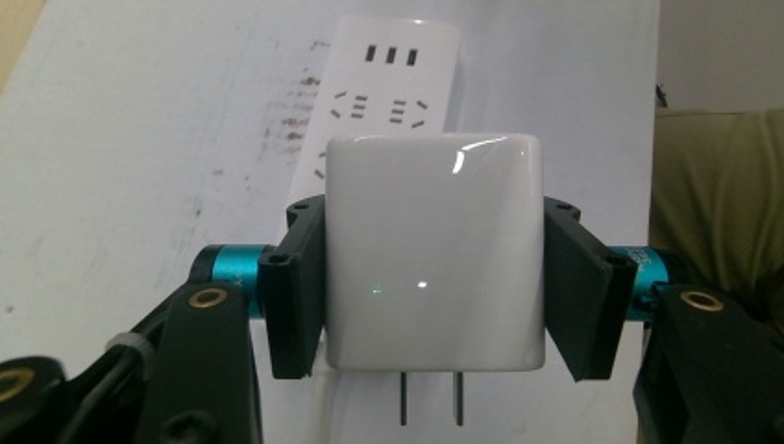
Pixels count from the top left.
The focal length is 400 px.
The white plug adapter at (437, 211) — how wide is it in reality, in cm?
4.7
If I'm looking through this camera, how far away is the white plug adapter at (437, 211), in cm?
8.6
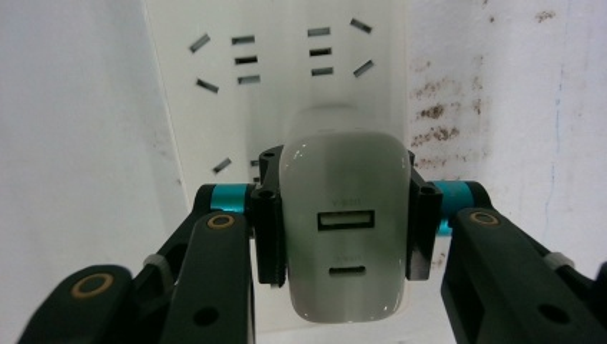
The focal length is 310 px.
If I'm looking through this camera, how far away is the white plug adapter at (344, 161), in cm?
7.8
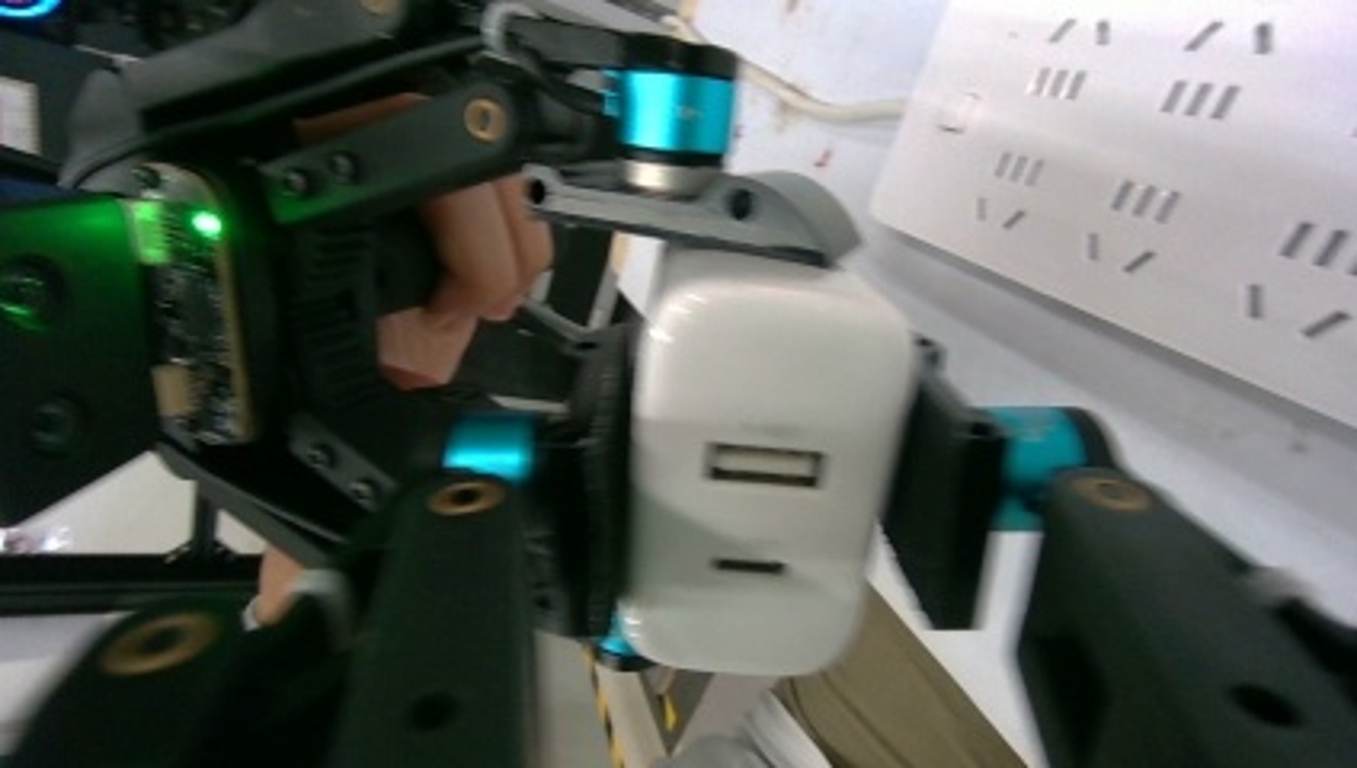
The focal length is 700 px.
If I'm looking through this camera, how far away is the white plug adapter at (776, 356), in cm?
5.9
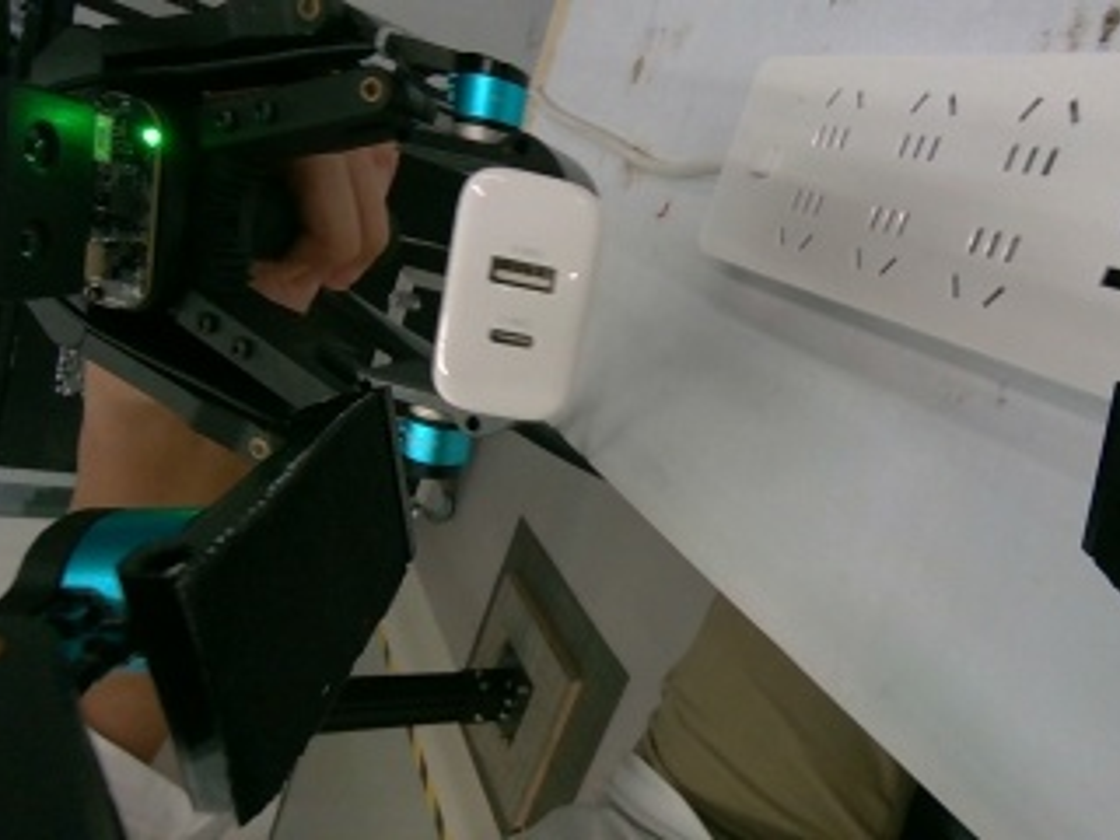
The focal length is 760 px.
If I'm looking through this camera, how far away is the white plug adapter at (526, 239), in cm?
14.5
